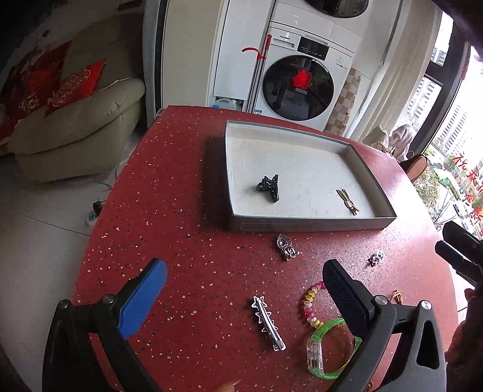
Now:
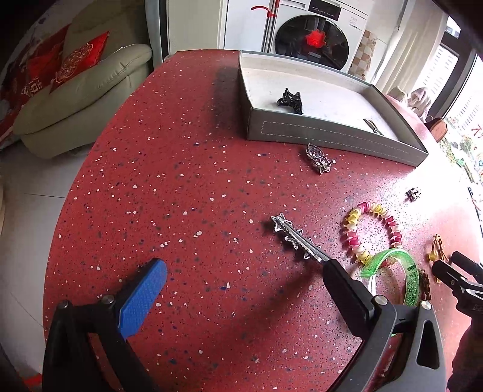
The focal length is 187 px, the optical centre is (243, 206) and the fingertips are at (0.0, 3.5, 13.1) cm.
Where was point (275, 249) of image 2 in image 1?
[248, 322]
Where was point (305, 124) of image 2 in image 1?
[277, 222]
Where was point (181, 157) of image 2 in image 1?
[176, 248]
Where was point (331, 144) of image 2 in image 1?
[300, 230]
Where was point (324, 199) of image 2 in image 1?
[288, 282]
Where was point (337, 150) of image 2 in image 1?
[306, 233]
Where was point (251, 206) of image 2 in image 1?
[231, 292]
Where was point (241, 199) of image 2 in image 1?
[224, 287]
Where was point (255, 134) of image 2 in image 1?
[236, 229]
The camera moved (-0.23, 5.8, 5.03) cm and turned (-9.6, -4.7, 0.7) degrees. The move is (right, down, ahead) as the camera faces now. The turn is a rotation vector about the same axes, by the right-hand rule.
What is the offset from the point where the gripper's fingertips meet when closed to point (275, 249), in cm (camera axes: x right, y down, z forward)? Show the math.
In image 1: (248, 322)
Lens distortion: too large to triangulate
Estimated depth ≈ 12.6 cm
Right of the camera = (x - centre x) · depth / focal length = (275 - 243) · 12.6 / 187 = 2.2 cm
Down from the camera = (y - centre y) · depth / focal length = (249 - 206) · 12.6 / 187 = 2.9 cm
Offset = (right, down, depth) - fingertips = (2.2, 2.9, 12.6) - (0.0, 3.5, 13.1) = (2.2, -0.6, -0.5) cm
Would the fingertips close on that exact spot? maybe
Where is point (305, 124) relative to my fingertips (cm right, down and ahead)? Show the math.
In image 1: (277, 222)
Lens distortion: too large to triangulate
Estimated depth ≈ 15.5 cm
Right of the camera ≈ 5.8 cm
Down from the camera ≈ -7.6 cm
Offset = (right, down, depth) - fingertips = (5.8, -7.6, 15.5) - (0.0, 3.5, 13.1) = (5.8, -11.1, 2.4) cm
Would the fingertips close on that exact spot? no
